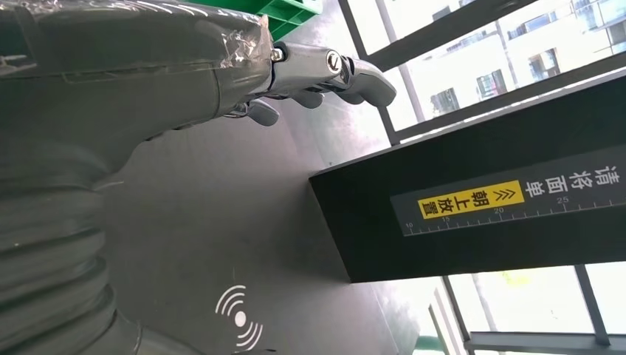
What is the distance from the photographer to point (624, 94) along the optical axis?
23.0cm
